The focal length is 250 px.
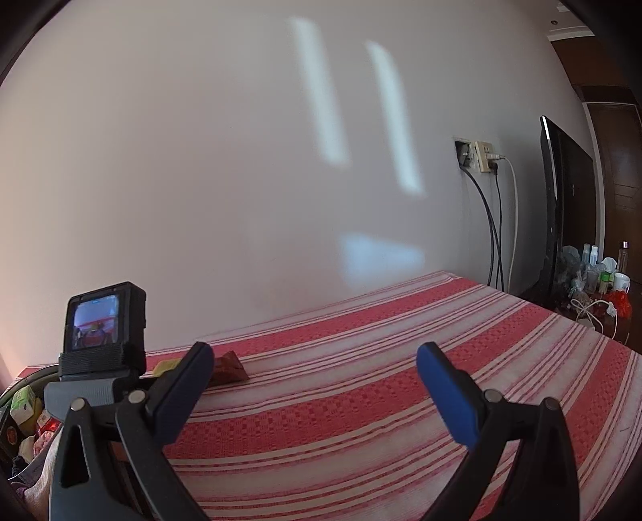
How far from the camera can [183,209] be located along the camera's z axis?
0.350 m

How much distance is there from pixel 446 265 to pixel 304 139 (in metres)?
0.417

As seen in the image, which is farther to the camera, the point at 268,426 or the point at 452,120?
the point at 452,120

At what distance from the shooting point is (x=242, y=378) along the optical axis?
272 mm

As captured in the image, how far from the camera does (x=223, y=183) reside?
14.15 inches

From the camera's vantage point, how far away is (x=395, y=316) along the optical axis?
371mm

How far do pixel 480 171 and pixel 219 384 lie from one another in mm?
722

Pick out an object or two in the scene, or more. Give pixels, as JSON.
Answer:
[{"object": "dark screen", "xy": [562, 209]}, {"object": "cluttered side table", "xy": [598, 277]}, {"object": "tin", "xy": [24, 405]}, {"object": "sponge", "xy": [167, 366]}]

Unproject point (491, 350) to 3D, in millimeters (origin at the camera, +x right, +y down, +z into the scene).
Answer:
(214, 94, 233)

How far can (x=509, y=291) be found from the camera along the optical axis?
625 mm

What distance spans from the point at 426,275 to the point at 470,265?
16.1 centimetres

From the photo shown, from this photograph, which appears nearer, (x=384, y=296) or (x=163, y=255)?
(x=163, y=255)

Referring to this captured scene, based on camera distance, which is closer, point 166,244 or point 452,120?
point 166,244

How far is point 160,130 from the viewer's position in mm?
302

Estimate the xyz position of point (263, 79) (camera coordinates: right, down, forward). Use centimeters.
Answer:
(-9.0, -34.1, 32.6)

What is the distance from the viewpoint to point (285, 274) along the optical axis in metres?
0.425

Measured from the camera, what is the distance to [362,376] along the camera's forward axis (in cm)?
25.6

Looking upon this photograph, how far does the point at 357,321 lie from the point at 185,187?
0.353m
